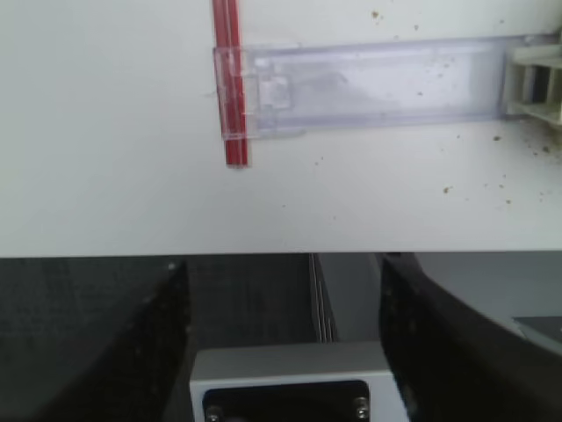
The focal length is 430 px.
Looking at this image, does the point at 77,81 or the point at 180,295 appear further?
the point at 77,81

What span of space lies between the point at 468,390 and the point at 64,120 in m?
0.195

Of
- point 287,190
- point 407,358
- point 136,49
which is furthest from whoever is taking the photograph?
point 287,190

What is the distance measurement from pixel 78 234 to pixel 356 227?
0.462 feet

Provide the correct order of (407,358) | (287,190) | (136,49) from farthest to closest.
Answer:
1. (287,190)
2. (136,49)
3. (407,358)

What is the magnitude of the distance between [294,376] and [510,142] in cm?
15.0

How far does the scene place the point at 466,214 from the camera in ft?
0.686

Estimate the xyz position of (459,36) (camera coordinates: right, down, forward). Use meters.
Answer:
(0.074, -0.064, 0.181)

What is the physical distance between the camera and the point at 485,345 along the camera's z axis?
0.074 meters

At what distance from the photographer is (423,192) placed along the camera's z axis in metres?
0.206

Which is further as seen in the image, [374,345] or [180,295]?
[374,345]

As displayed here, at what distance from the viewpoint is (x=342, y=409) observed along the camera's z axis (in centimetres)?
20.9

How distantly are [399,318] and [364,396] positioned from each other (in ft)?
0.441

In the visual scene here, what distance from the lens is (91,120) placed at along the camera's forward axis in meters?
0.199

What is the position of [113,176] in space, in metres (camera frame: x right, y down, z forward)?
(-0.081, -0.007, 0.208)

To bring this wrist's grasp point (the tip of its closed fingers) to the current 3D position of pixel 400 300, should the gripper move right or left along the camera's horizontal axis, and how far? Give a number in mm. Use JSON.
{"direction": "right", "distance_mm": 27}

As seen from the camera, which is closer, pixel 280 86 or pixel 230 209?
pixel 280 86

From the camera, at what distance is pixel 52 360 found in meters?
0.070

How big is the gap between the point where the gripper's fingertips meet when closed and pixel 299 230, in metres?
0.095

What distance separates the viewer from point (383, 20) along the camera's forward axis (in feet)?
0.590

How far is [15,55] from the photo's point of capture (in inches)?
7.50

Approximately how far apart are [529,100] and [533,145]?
0.117 ft

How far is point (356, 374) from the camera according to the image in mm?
212

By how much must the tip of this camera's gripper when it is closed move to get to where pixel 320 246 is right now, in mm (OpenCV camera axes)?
(19, 0, 97)

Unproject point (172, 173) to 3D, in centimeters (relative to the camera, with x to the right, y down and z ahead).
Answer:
(-5.3, -0.8, 20.7)

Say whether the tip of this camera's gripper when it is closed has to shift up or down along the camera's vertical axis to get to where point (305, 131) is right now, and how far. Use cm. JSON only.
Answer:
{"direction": "up", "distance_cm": 5.5}

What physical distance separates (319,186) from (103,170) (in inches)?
4.10
